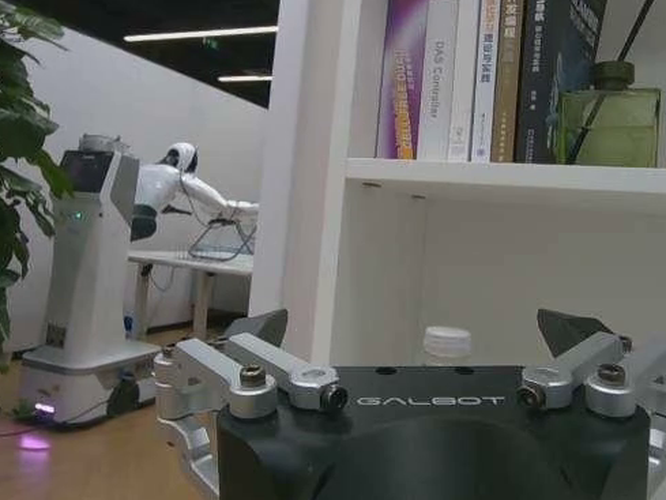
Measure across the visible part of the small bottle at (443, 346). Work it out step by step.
Physical size ≈ 3.8 cm
Edges: (424, 346), (470, 346)
Size in pixels = 470 − 424 = 46 px
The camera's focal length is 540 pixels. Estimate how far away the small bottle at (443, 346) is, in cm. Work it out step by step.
Distance = focal length × physical size ÷ size in pixels = 540 × 3.8 ÷ 46 = 44.6 cm
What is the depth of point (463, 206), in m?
0.666
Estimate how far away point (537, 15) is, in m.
0.468
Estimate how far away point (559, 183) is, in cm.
40.2
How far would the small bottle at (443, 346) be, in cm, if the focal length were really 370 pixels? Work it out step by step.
Distance = focal length × physical size ÷ size in pixels = 370 × 3.8 ÷ 46 = 30.6 cm
